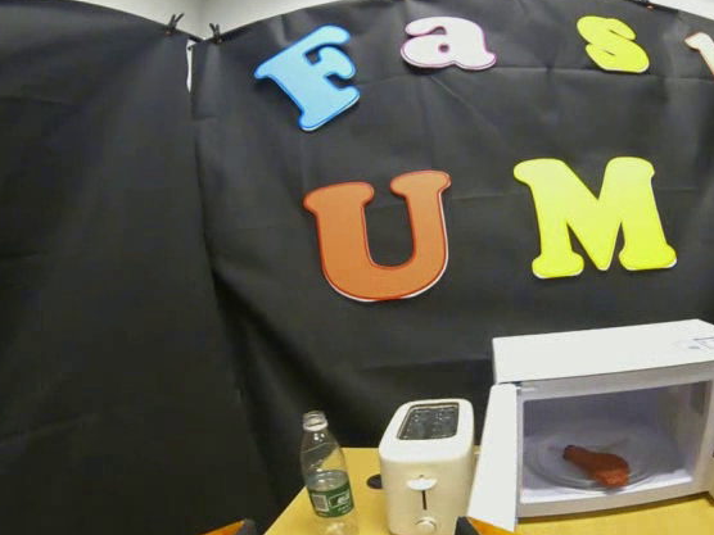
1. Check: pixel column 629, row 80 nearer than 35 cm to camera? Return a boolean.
False
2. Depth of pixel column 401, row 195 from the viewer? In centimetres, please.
About 84.5 cm from the camera.
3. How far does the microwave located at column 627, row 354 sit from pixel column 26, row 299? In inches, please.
roughly 37.2 in
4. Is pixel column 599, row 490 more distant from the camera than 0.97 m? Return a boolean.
False
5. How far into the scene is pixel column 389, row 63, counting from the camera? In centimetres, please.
I'd say 88.2 cm.
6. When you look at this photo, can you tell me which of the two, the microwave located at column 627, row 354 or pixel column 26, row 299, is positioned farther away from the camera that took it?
Pixel column 26, row 299.
